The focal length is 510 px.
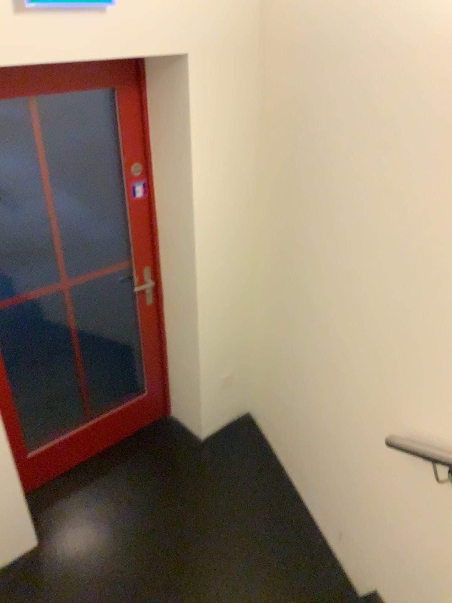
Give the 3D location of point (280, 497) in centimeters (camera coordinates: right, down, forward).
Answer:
(29, 108, 270)

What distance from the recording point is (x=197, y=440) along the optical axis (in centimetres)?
307

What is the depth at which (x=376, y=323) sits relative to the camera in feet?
5.68

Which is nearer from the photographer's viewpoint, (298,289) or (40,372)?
(298,289)

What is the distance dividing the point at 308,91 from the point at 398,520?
1.60 meters

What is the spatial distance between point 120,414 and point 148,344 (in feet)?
1.54

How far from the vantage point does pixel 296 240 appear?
7.30 feet

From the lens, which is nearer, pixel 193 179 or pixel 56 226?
pixel 193 179

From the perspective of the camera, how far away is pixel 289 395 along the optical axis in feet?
8.52

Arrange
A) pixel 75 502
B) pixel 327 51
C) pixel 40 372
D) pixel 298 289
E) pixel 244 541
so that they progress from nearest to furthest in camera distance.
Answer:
pixel 327 51
pixel 298 289
pixel 244 541
pixel 75 502
pixel 40 372

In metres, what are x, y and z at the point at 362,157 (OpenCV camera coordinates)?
(0.45, -0.45, 1.66)

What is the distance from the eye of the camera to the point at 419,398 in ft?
5.15

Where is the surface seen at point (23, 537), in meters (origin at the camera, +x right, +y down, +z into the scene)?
(-0.95, 1.14, 2.39)

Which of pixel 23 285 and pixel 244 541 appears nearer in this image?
pixel 244 541

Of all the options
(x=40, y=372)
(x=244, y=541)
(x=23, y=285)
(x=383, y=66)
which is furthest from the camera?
(x=40, y=372)

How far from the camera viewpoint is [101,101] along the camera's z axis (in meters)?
3.07

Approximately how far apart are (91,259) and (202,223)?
151 cm

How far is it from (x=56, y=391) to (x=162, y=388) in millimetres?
843

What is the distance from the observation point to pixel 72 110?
3189 millimetres

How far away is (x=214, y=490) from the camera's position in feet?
9.01

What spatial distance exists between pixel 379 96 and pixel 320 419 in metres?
1.39

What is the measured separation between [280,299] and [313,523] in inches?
44.7

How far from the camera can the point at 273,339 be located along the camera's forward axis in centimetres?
275
